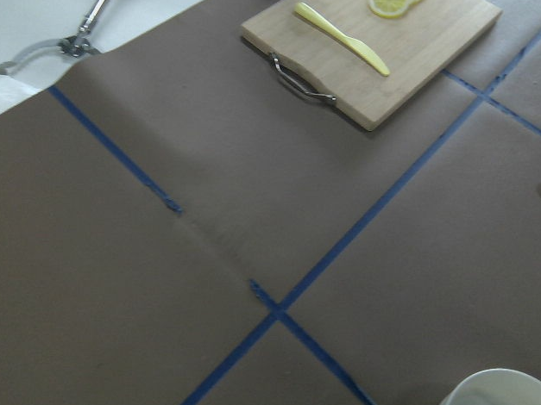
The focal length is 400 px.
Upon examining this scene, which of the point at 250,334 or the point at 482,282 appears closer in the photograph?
the point at 250,334

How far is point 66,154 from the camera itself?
403mm

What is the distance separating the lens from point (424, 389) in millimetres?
337

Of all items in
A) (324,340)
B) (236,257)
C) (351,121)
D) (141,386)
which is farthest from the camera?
(351,121)

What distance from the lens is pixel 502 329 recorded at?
14.51 inches

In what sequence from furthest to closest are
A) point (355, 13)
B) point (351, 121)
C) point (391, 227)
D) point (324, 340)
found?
point (355, 13), point (351, 121), point (391, 227), point (324, 340)

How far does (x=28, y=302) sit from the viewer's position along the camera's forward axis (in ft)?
1.115

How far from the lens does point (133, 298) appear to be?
34.7cm

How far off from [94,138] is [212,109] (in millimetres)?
128

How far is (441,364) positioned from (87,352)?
0.300 meters

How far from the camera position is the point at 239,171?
0.416 metres

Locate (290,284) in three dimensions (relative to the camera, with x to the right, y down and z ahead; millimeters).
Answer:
(18, 75, 366)

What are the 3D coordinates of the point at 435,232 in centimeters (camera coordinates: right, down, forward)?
(16.8, 3.0, 40.8)

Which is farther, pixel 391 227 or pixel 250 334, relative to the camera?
pixel 391 227

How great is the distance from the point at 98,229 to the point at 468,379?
0.342m

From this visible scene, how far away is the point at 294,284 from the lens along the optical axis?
367 millimetres

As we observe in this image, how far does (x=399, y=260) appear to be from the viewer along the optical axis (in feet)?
1.277

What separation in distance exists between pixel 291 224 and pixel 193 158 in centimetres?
12.3

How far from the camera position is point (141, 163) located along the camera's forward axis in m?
0.407

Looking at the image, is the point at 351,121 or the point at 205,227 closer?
the point at 205,227

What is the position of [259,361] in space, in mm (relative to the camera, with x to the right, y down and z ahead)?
(-9, 133, 333)

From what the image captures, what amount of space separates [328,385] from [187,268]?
0.157m

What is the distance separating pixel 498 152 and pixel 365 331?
0.275 metres
